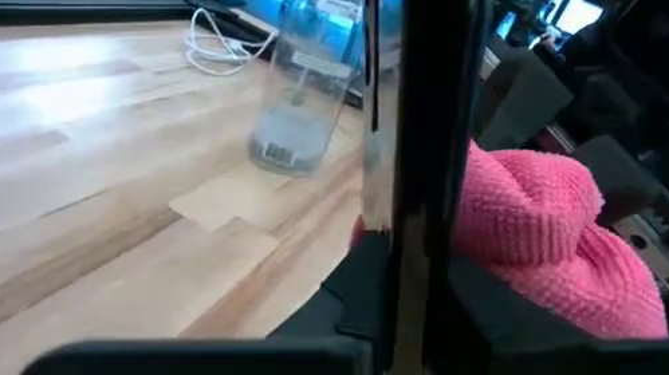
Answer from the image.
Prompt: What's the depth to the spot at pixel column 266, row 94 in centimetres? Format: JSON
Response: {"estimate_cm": 42.4}

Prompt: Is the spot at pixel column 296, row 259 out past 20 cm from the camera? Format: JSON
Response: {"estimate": true}

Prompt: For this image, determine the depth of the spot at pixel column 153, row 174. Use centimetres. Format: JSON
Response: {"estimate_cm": 37.6}

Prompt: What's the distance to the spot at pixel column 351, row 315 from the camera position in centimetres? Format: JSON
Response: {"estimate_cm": 6.6}

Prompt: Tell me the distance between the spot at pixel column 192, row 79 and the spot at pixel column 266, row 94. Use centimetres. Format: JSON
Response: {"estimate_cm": 18.2}

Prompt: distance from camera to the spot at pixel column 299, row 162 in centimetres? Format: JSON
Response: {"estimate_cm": 44.0}

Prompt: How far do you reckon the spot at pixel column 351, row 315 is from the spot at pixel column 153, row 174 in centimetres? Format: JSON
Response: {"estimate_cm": 34.8}

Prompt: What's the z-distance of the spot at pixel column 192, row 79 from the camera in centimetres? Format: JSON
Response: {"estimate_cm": 55.9}

